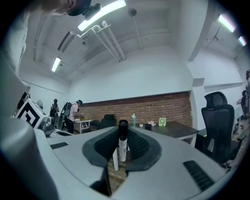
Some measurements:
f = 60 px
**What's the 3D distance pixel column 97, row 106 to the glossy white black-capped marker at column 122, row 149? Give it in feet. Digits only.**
7.1

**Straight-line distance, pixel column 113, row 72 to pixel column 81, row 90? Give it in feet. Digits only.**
6.1

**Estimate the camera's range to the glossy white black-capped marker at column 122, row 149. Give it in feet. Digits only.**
0.3

